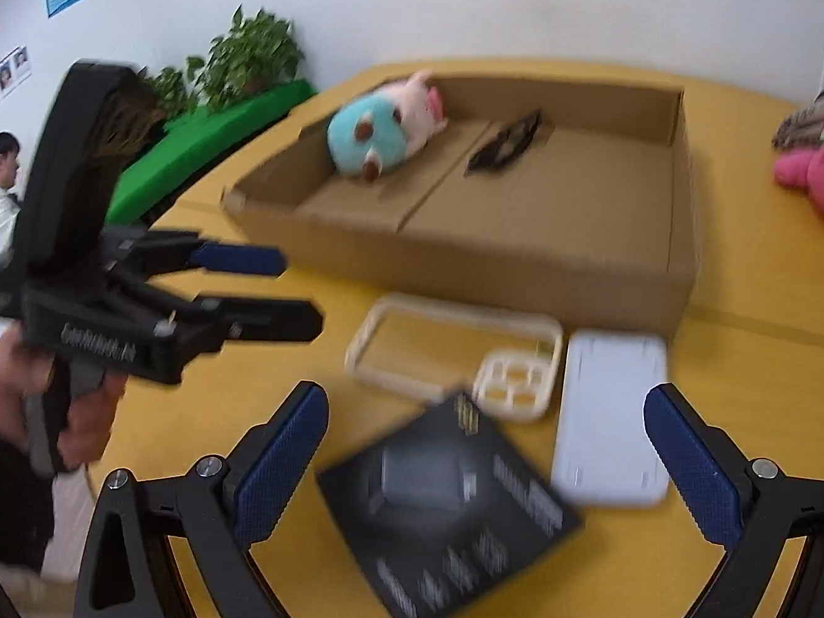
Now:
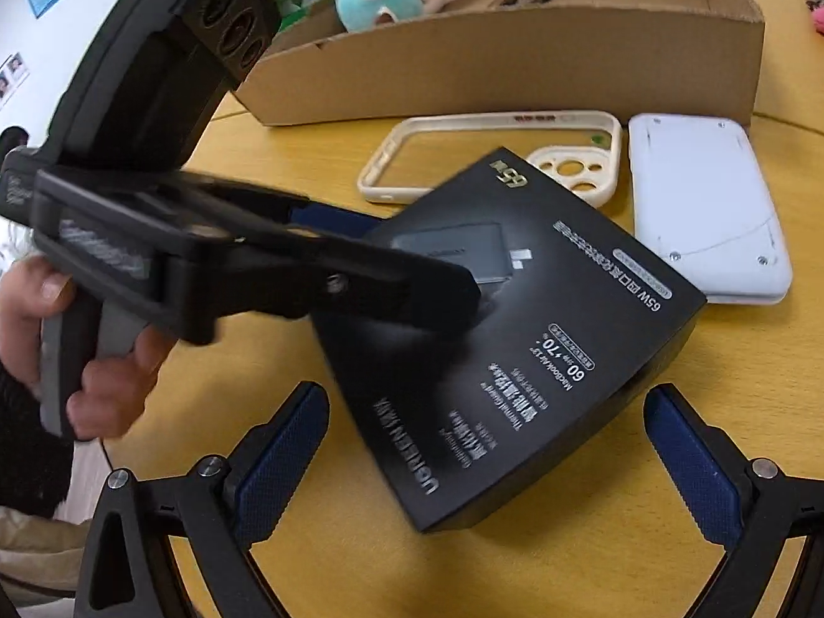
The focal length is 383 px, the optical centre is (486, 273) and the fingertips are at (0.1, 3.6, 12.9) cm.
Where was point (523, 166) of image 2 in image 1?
[476, 410]
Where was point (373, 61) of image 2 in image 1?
[357, 246]
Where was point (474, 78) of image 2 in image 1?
[443, 276]
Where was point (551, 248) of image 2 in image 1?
[490, 480]
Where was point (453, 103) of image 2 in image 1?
[425, 287]
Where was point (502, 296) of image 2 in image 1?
[455, 516]
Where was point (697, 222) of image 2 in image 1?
[602, 446]
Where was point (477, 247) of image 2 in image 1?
[441, 478]
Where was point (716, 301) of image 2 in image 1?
[604, 507]
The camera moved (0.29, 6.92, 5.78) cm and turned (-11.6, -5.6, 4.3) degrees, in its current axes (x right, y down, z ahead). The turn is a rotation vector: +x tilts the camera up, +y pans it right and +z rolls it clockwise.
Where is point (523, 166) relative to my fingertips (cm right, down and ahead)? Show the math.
Same point in image 1: (476, 410)
Lens distortion: small
Without the rotation = (476, 410) rotated by (11.6, 5.6, -4.3) degrees = (520, 327)
Parallax in y = 327 - 166 = 161 px
Pixels from centre = 327 - 273 = 54 px
Depth = (focal length × move down - pixels from centre × move ahead) / parallax = (383 × 6.92 - 54 × 5.78) / 161 = (2650.36 - 312.12) / 161 = 2338.24 / 161 = 14.5 cm
Right of the camera = (x - centre x) × depth / focal length = (523 - 486) × 14.5 / 383 = 1.4 cm
Down from the camera = (y - centre y) × depth / focal length = (166 - 273) × 14.5 / 383 = -4.1 cm
Offset = (right, down, depth) - fingertips = (1.4, -4.1, 14.5) - (0.1, 3.6, 12.9) = (1.3, -7.7, 1.6) cm
Between the fingers? no
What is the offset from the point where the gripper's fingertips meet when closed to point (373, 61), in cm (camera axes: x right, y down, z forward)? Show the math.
Same point in image 1: (357, 246)
Lens distortion: too large to triangulate
Depth by eye ≈ 21.3 cm
Right of the camera ≈ -7.3 cm
Down from the camera ≈ -13.7 cm
Offset = (right, down, depth) - fingertips = (-7.3, -13.7, 21.3) - (0.1, 3.6, 12.9) = (-7.4, -17.3, 8.4) cm
Between the fingers? no
